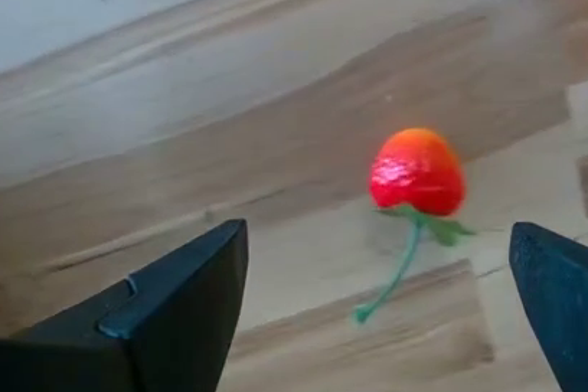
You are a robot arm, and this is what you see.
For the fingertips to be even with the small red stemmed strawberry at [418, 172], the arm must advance 2.0 centimeters.
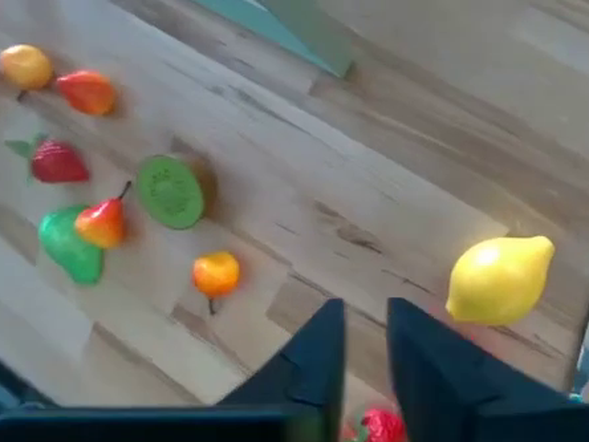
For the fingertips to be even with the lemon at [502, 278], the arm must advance 9.4 centimeters.
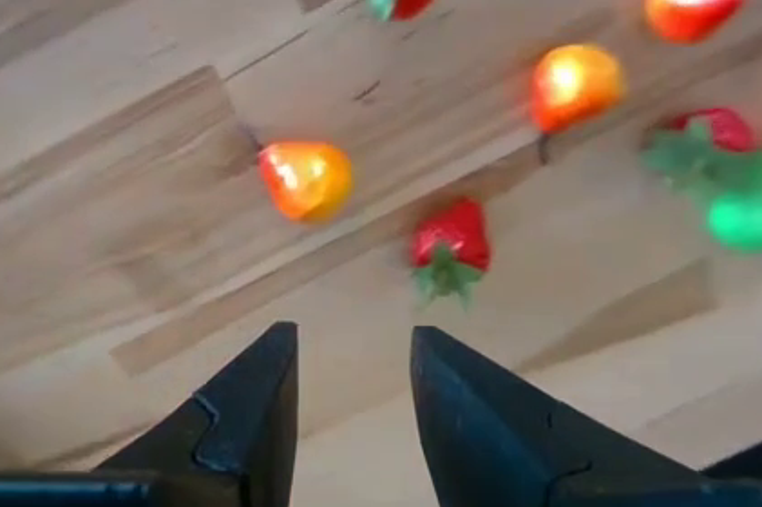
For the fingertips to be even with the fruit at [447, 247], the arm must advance 12.2 centimeters.
